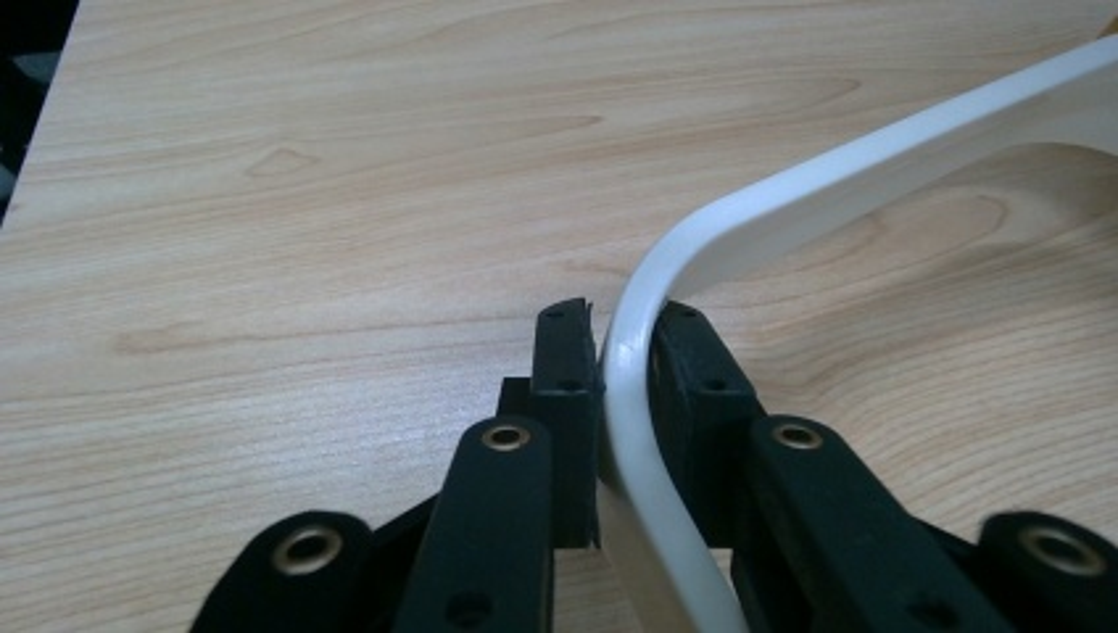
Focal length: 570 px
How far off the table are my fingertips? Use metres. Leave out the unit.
0.029

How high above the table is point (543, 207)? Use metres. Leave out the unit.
0.000

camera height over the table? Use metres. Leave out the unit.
0.130

